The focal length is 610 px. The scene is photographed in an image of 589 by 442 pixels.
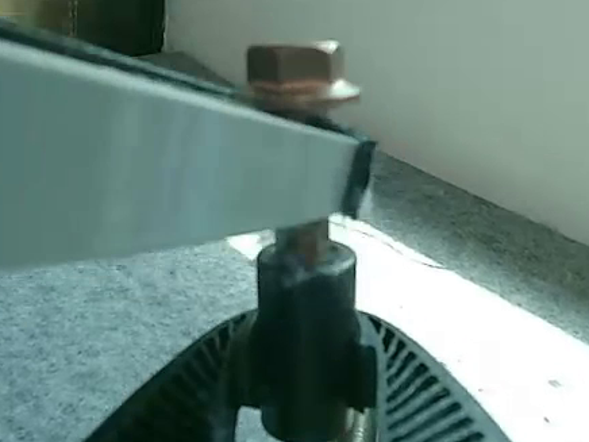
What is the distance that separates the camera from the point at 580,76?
1.451 feet

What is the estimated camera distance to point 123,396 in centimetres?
29.2

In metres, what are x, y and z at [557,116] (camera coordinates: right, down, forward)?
(0.206, -0.082, 0.463)

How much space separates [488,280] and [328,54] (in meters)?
0.34

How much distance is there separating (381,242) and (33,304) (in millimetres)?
227

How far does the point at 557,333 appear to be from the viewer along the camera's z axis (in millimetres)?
369

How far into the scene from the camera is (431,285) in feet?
1.31

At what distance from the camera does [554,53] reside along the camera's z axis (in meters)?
0.45

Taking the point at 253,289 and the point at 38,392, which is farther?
the point at 253,289

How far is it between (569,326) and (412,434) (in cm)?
33.0

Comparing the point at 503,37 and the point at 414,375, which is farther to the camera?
the point at 503,37

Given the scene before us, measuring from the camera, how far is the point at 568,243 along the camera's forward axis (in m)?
0.47

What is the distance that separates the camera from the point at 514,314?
1.250ft

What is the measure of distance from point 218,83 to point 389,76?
0.734 ft

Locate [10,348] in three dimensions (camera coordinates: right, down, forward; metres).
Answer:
(-0.138, 0.062, 0.311)

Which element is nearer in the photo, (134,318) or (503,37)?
(134,318)

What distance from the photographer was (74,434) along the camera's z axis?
27.1 centimetres

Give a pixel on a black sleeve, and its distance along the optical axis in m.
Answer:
[304, 333], 0.107 m
